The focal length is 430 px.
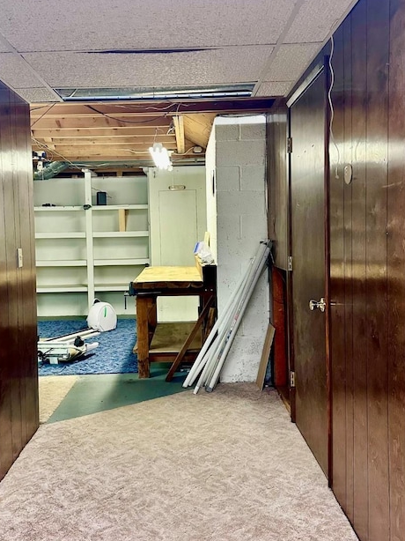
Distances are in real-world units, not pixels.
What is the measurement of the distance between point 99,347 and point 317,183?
12.1 feet

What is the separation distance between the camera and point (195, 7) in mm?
1633

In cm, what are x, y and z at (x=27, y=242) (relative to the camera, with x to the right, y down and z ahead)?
(-118, -19, 282)

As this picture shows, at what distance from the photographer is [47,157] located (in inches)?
230

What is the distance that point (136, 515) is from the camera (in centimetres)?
206

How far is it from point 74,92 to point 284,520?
2626 mm

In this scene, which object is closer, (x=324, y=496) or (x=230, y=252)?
(x=324, y=496)

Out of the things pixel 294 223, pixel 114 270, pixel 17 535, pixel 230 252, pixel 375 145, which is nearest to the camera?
pixel 375 145

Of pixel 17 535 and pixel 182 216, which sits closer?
pixel 17 535

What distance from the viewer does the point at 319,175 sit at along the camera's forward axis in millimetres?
2310

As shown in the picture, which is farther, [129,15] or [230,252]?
[230,252]

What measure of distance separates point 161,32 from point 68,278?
5.72 m

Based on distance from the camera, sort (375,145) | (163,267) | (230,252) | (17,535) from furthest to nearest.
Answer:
(163,267)
(230,252)
(17,535)
(375,145)

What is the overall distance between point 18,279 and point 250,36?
191 cm

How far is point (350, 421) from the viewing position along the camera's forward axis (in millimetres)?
1968

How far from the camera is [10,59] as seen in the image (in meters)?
2.04

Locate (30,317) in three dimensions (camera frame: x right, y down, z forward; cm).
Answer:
(-118, 32, 288)

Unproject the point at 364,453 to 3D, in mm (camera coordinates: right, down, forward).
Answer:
(647, 734, 1808)

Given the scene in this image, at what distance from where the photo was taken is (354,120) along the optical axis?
1.78 metres

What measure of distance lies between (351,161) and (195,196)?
187 inches

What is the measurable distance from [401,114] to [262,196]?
2.52m

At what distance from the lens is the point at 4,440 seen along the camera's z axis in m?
2.40

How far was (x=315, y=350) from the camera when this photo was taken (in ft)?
8.26
